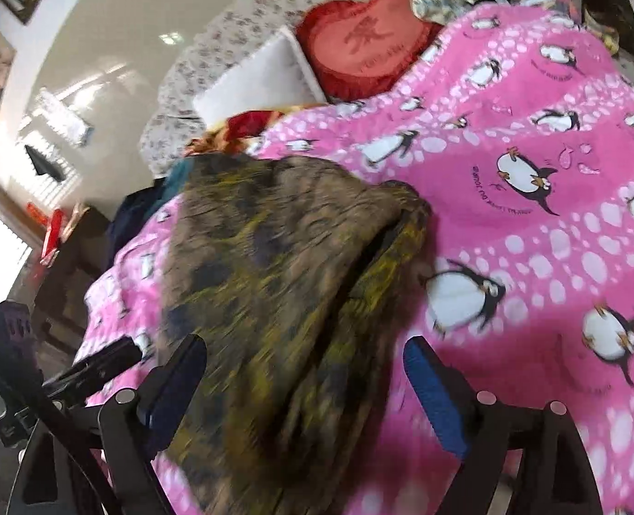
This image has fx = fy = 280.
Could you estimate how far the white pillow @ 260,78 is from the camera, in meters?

0.650 meters

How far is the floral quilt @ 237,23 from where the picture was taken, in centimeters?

63.2 centimeters

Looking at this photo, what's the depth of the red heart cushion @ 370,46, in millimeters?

527 millimeters

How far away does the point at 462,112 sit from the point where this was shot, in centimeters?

25.5 centimeters

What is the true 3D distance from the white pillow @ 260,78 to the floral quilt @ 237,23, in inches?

10.4 inches

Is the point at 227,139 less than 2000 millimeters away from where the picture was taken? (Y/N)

Y

